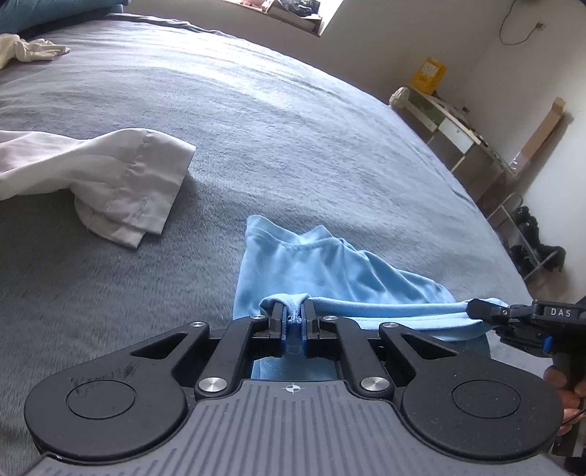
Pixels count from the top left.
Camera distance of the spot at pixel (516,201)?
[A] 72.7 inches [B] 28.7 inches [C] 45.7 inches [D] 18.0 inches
[C]
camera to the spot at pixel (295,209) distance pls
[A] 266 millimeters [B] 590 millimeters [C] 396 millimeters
[A]
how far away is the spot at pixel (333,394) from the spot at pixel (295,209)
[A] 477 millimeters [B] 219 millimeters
[B]
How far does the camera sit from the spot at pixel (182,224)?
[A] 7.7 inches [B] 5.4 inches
[A]
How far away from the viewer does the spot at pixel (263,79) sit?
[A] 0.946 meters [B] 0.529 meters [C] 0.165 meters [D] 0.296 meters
[B]
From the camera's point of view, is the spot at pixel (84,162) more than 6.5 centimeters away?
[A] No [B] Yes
[B]
